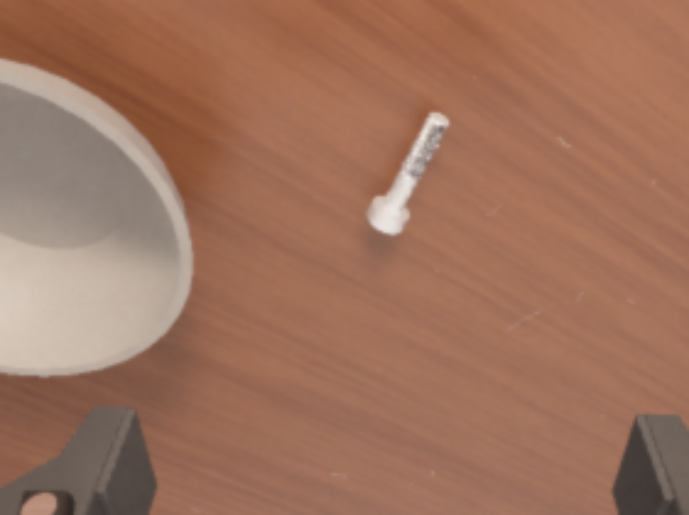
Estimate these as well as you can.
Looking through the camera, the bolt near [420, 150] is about 18.4 centimetres away.
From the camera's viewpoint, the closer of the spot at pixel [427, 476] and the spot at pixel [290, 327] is the spot at pixel [290, 327].
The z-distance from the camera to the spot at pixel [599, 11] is 16.5 centimetres.
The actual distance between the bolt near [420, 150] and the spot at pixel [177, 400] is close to 13.9 centimetres.
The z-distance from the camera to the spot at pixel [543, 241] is 21.2 centimetres.
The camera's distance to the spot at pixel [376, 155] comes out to 19.5 centimetres.
